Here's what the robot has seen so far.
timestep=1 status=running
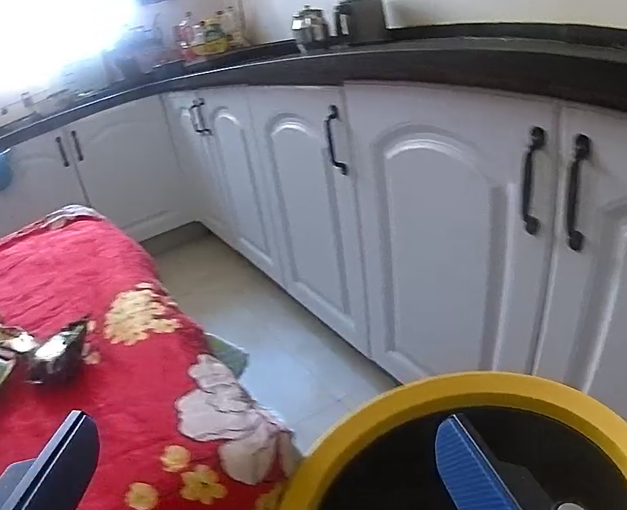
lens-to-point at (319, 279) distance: 1051 mm.
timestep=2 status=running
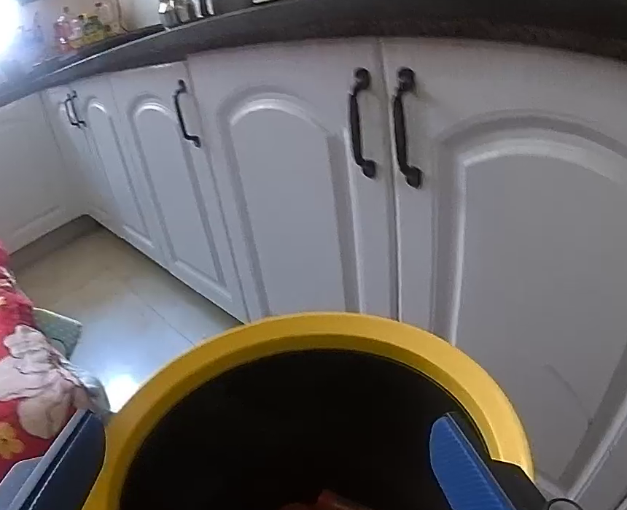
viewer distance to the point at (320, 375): 338 mm.
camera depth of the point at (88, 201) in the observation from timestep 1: 1604 mm.
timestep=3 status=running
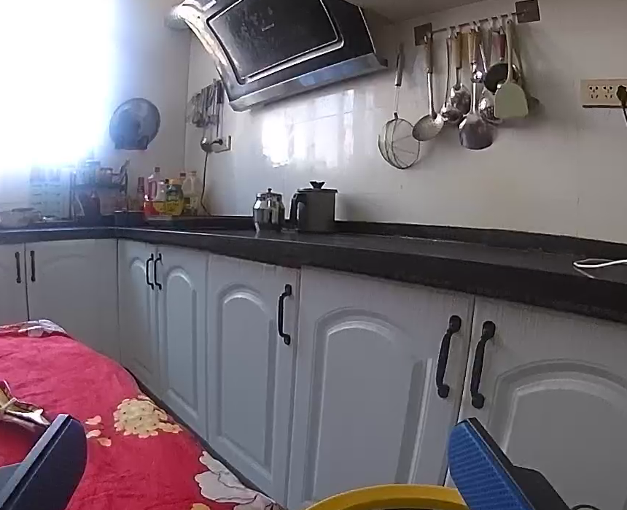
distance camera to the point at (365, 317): 761 mm.
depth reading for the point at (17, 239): 1491 mm.
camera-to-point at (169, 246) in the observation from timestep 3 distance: 1378 mm.
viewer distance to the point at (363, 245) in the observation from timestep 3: 820 mm.
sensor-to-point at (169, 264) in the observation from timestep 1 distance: 1741 mm.
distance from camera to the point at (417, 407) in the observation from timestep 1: 320 mm.
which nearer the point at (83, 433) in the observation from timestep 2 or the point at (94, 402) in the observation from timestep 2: The point at (83, 433) in the observation from timestep 2.
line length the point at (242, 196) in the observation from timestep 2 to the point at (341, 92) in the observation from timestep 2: 315 mm.
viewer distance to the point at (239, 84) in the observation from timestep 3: 1878 mm.
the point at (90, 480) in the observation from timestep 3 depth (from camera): 307 mm.
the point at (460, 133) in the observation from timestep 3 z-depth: 1194 mm.
